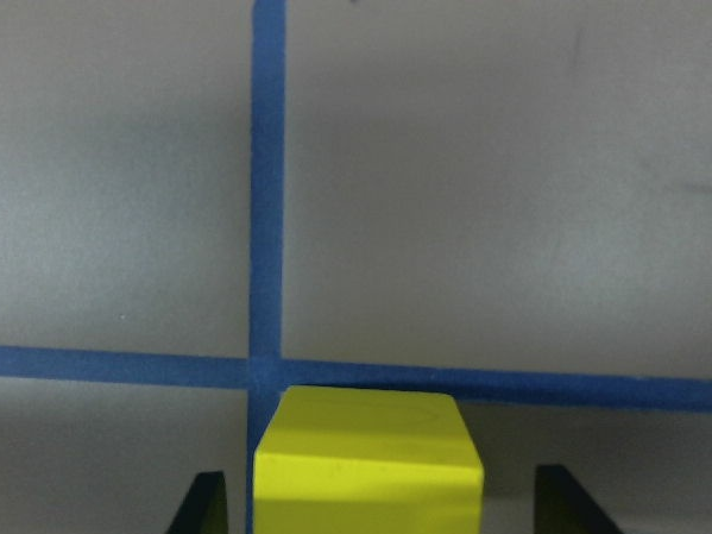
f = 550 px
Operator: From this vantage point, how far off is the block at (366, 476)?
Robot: 116 millimeters
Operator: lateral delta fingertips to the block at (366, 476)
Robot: 6 millimeters to the left
